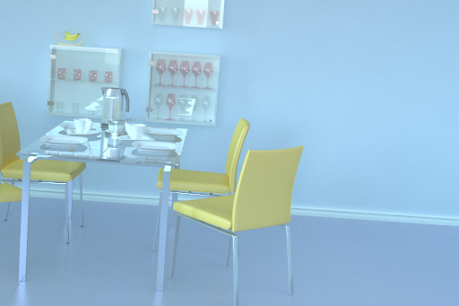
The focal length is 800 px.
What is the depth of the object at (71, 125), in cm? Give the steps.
Edge pixels: (59, 125), (100, 125)
Physical span ≈ 22.6 cm
Apparent span = 100 - 59 = 41 px
Distance from the camera = focal length * physical span / apparent span = 800 * 22.6 / 41 = 441.0 cm
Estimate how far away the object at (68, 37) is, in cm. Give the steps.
Edge pixels: (55, 36), (84, 39)
Physical span ≈ 19.0 cm
Apparent span = sqrt((84 - 55)^2 + (39 - 36)^2) = 29 px
Distance from the camera = focal length * physical span / apparent span = 800 * 19.0 / 29 = 524.1 cm
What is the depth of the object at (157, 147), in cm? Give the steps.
Edge pixels: (133, 146), (176, 146)
Physical span ≈ 21.4 cm
Apparent span = 176 - 133 = 43 px
Distance from the camera = focal length * physical span / apparent span = 800 * 21.4 / 43 = 398.1 cm
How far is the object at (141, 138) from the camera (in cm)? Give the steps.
Edge pixels: (114, 139), (152, 137)
Physical span ≈ 19.7 cm
Apparent span = sqrt((152 - 114)^2 + (139 - 137)^2) = 38 px
Distance from the camera = focal length * physical span / apparent span = 800 * 19.7 / 38 = 414.7 cm
